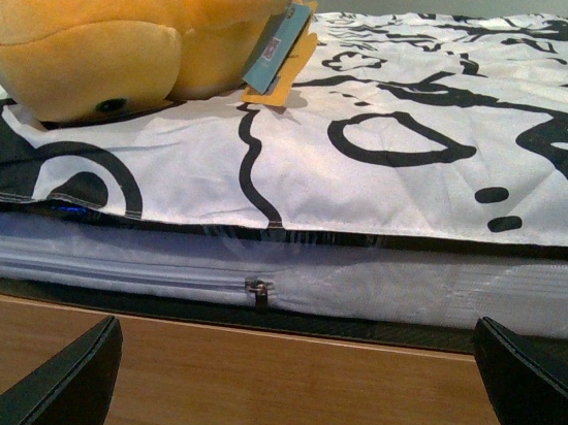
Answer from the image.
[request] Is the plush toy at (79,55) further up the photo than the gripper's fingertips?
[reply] Yes.
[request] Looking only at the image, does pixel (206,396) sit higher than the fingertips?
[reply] No.
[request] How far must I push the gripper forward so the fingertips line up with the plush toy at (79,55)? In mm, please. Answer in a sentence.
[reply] It's 158 millimetres.
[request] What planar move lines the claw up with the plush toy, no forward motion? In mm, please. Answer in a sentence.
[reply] Move the gripper 104 millimetres left and 47 millimetres up.
